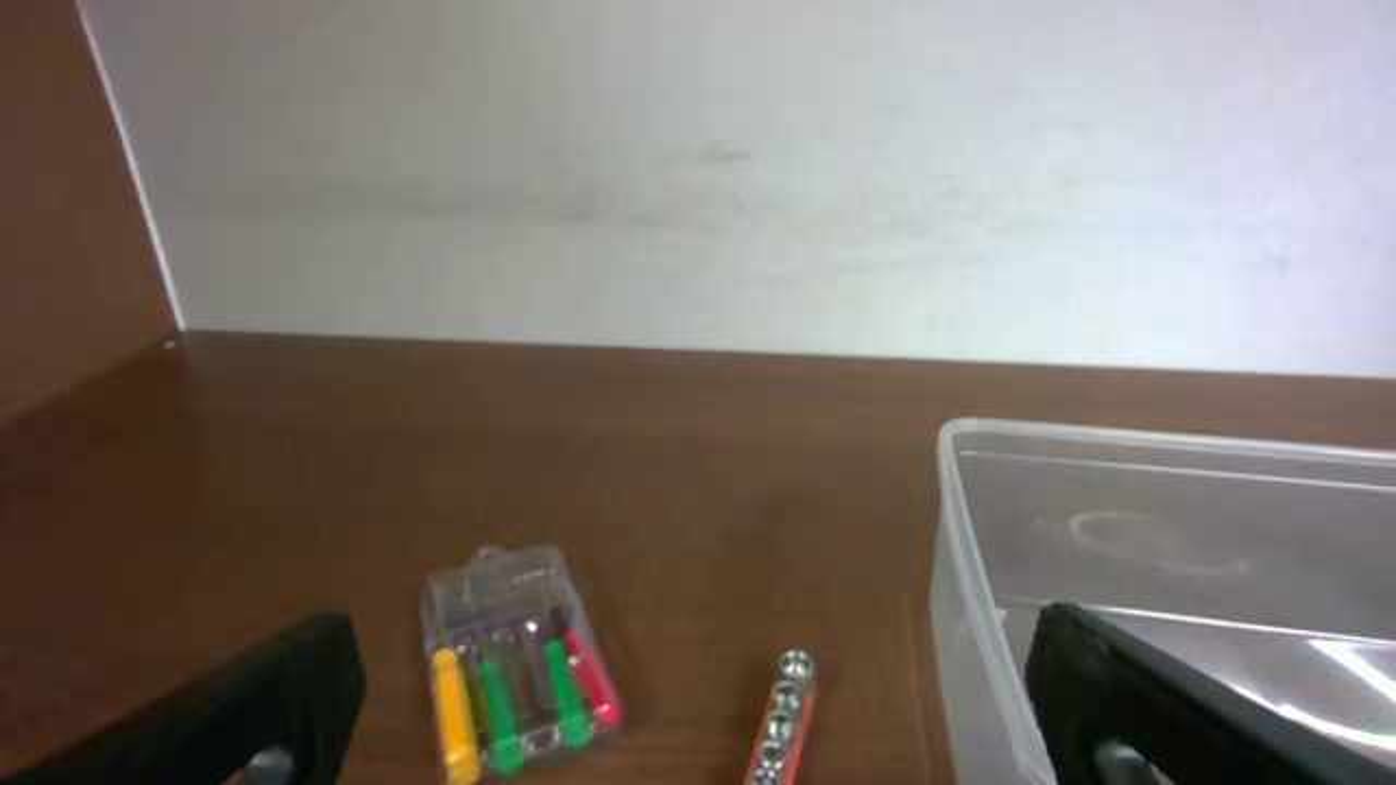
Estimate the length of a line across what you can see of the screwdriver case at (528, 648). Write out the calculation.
True size ≈ 7.3 cm
Edges: (430, 688), (588, 625)
Size in pixels = √((588 - 430)² + (688 - 625)²) = 170 px
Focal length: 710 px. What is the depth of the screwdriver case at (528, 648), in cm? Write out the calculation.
Distance = focal length × true size / size in pixels = 710 × 7.3 / 170 = 30.5 cm
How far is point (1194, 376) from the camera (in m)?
0.608
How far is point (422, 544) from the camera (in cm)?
40.4
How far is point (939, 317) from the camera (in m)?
0.615
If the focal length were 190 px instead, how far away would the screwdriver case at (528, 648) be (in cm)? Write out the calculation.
Distance = focal length × true size / size in pixels = 190 × 7.3 / 170 = 8.2 cm
